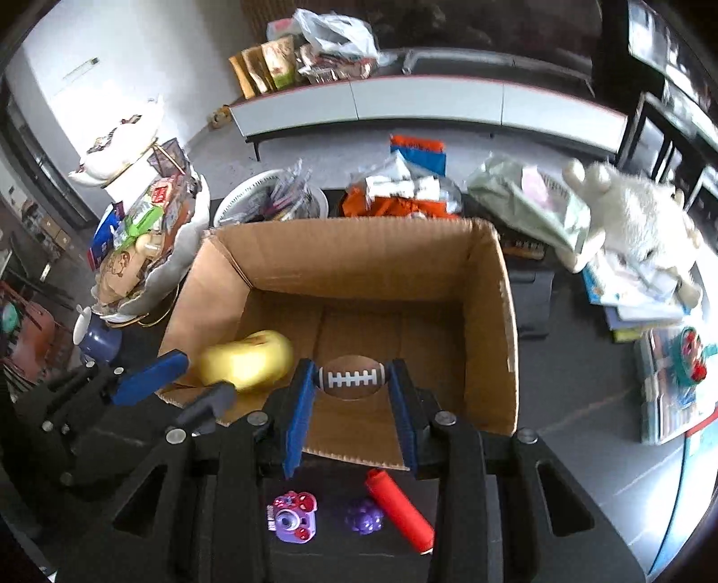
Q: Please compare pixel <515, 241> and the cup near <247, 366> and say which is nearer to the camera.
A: The cup near <247, 366>.
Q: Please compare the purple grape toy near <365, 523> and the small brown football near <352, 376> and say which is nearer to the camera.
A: The small brown football.
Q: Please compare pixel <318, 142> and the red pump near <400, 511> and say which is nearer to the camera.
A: The red pump near <400, 511>.
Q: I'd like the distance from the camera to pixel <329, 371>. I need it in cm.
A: 12 centimeters.
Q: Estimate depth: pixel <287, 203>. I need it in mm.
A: 342 millimeters.
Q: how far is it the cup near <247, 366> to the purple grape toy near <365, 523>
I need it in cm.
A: 17 centimeters.
